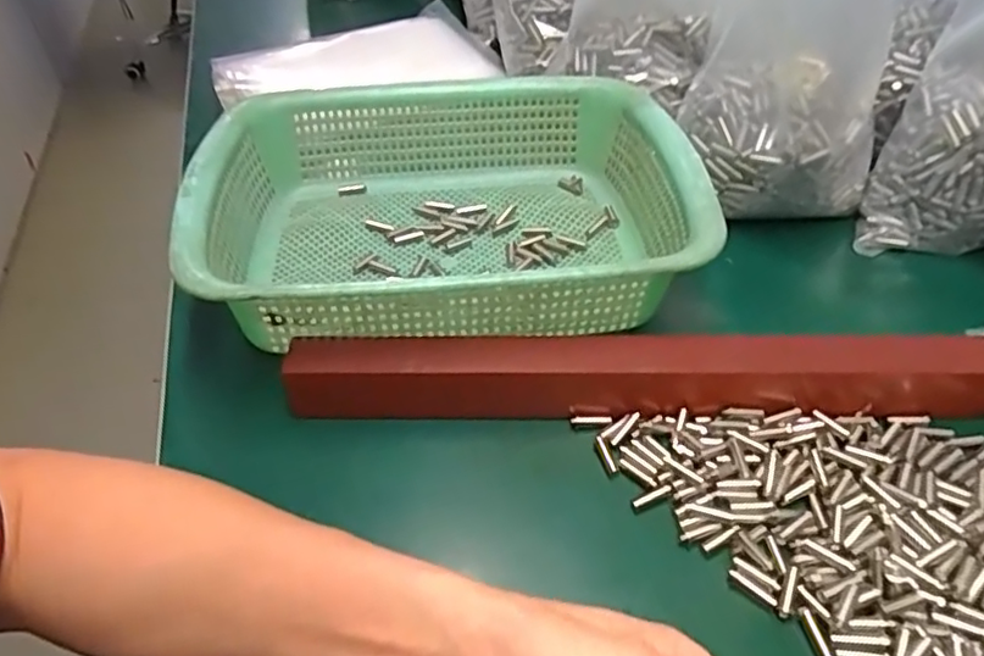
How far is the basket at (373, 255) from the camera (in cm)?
44.9
